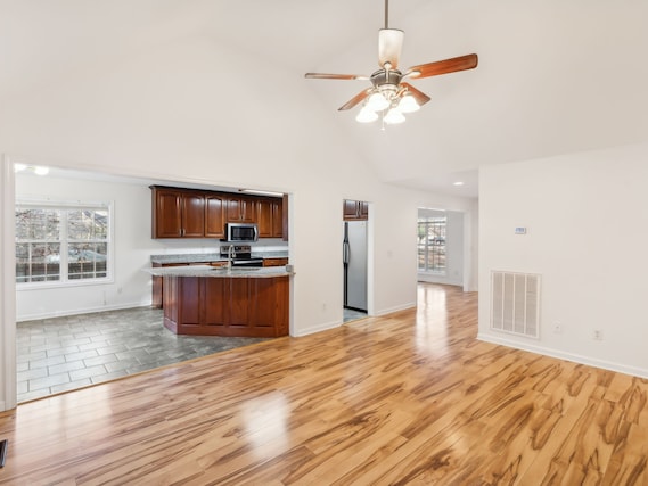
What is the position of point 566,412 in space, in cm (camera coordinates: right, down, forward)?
(195, 137, 268)

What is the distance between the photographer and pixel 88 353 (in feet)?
12.4

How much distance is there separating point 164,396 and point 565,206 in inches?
184

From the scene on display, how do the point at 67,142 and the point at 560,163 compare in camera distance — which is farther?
the point at 560,163

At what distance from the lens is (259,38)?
3299 millimetres

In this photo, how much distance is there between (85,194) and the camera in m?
5.79

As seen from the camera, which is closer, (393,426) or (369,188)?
(393,426)

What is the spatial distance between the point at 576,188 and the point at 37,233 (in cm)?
801

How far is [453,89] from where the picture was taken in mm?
3538

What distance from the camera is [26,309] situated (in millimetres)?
5181

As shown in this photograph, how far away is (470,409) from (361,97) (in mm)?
2743

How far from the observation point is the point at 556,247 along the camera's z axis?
3928 mm

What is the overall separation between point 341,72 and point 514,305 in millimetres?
3646

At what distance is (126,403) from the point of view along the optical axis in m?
2.71

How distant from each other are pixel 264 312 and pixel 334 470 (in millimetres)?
2709

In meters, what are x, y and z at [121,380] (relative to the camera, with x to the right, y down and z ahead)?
(-1.98, 1.35, 3.12)

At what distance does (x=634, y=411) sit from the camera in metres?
2.72

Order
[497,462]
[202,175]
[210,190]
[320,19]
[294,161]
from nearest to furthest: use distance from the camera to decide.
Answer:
1. [497,462]
2. [320,19]
3. [202,175]
4. [294,161]
5. [210,190]

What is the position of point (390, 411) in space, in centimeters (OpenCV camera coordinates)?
(53, 137, 266)

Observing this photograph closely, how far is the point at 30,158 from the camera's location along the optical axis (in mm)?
2606

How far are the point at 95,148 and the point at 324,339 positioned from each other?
134 inches

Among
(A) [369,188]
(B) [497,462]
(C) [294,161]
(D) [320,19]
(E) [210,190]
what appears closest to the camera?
(B) [497,462]

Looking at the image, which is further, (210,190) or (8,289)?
(210,190)
